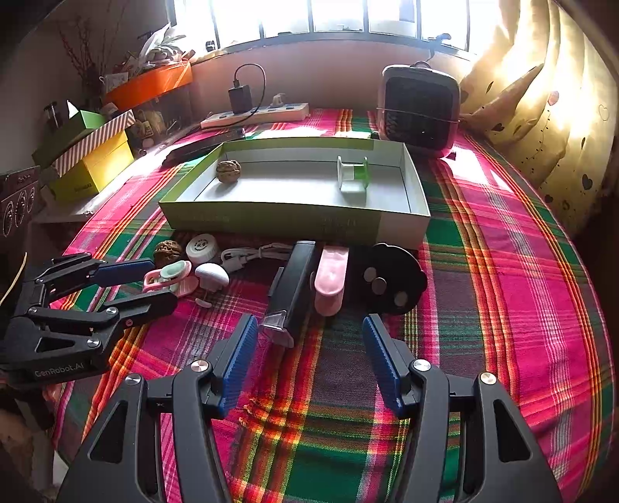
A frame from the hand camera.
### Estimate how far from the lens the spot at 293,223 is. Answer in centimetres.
18.4 centimetres.

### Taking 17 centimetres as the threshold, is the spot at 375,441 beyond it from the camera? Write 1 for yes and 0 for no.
0

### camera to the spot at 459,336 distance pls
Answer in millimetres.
130 millimetres.

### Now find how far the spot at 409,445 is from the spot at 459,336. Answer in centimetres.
11.2 centimetres.

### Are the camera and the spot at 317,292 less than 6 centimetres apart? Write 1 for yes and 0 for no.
0

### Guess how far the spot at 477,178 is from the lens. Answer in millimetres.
262 millimetres.

